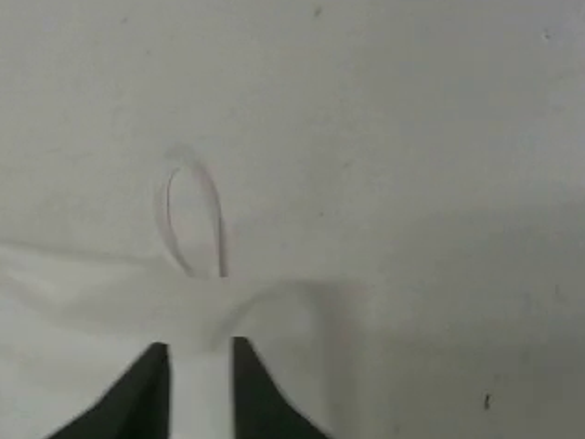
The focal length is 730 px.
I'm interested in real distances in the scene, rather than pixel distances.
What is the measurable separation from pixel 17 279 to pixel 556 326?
0.664 ft

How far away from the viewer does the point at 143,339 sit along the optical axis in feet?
0.804

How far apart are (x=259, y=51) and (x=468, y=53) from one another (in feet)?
0.205

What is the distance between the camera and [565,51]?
0.559ft

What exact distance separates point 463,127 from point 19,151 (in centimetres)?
17.6

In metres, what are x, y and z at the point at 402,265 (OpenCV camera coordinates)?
(0.028, 0.012, 0.193)

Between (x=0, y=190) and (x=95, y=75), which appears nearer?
(x=95, y=75)

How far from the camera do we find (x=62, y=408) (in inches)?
10.64

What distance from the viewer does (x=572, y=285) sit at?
17.0 centimetres

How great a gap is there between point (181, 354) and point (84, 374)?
0.165ft

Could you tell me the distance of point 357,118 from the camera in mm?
199

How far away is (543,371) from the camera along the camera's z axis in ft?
0.571

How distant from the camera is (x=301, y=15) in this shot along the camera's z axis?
0.681 ft

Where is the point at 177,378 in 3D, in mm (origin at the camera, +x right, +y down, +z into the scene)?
(-38, 52, 237)

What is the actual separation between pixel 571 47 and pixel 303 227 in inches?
3.20

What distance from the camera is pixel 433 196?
188mm

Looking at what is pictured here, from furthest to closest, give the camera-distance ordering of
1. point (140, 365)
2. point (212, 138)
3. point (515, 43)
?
point (212, 138), point (515, 43), point (140, 365)

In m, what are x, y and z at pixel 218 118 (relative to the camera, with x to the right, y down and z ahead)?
(-0.023, -0.031, 0.225)

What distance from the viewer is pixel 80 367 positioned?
0.263 m

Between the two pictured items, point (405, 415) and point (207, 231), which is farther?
point (207, 231)

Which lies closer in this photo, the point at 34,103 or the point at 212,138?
the point at 212,138

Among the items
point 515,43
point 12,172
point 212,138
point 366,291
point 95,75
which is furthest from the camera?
point 12,172

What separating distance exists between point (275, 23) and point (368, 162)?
0.050 meters
